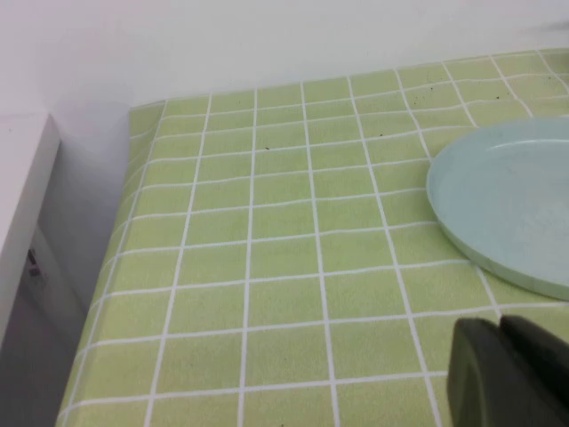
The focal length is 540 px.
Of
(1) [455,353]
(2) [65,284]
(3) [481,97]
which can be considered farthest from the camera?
(2) [65,284]

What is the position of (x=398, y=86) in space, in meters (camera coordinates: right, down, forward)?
(0.121, -0.139, 0.557)

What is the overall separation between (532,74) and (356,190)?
25.3cm

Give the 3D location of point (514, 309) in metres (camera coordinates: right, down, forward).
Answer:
(0.136, 0.052, 0.316)

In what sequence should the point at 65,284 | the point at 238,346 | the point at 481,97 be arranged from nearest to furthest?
the point at 238,346
the point at 481,97
the point at 65,284

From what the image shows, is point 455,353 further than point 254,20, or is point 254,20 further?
point 254,20

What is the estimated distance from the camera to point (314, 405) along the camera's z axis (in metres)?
0.285

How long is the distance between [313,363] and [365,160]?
0.210 metres

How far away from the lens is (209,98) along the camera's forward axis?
59.4 centimetres

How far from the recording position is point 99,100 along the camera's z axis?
605 mm

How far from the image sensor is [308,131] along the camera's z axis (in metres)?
0.511

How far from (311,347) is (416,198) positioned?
0.156 m

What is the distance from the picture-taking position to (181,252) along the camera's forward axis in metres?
0.395

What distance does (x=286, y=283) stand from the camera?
0.356 meters

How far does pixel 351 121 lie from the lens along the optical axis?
20.24 inches

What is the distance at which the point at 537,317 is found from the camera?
31.0 centimetres

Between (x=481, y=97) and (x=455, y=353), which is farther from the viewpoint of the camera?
(x=481, y=97)

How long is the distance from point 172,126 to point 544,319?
39.0 centimetres

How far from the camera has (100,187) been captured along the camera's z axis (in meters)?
0.685

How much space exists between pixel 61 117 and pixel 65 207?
0.136 meters

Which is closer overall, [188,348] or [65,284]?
[188,348]

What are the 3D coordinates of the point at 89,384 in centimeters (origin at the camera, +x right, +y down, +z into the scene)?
(-11.1, 9.5, 31.3)

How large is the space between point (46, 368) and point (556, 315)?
71.4 cm
